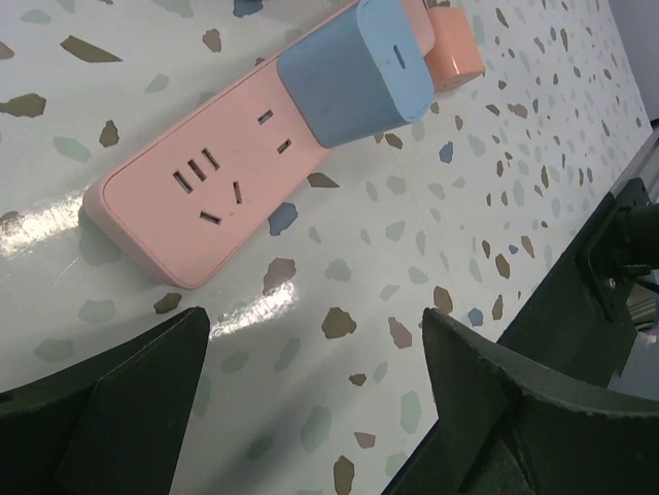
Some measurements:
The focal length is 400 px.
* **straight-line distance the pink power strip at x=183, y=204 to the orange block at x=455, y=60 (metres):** 0.182
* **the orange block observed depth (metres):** 0.229
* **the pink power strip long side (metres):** 0.083
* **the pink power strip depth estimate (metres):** 0.126
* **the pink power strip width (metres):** 0.042
